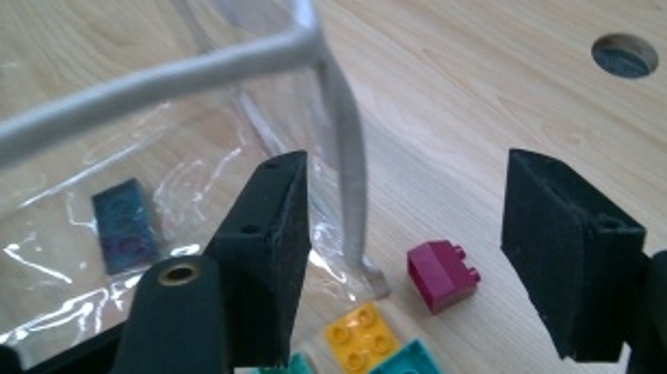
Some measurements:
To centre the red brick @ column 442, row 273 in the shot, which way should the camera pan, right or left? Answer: right
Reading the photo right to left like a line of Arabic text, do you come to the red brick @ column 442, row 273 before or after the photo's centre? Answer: before
